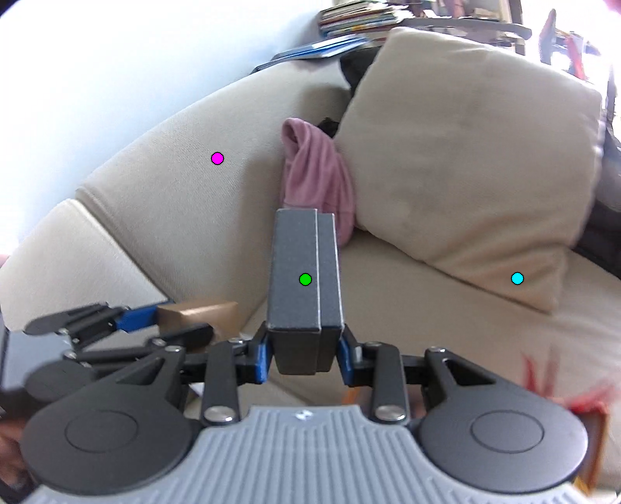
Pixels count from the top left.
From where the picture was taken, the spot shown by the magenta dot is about 15.5 in away.
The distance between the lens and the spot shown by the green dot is 4.5 in.
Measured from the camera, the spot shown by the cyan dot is 11.1 in away.
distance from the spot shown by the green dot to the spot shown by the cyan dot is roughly 12.1 in
